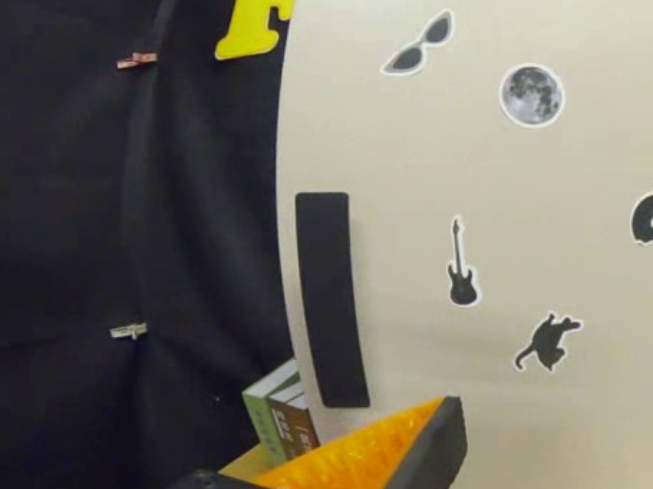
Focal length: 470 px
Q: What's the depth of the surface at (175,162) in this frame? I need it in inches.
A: Its depth is about 43.5 inches.
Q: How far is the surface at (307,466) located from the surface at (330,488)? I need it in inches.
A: Roughly 0.5 inches in a straight line.
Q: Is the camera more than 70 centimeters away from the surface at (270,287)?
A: yes
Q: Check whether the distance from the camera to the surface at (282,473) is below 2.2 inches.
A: no
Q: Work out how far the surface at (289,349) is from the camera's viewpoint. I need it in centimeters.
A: Its depth is about 104.6 centimeters.
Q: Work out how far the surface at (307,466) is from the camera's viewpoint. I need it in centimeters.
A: Approximately 11.8 centimeters.
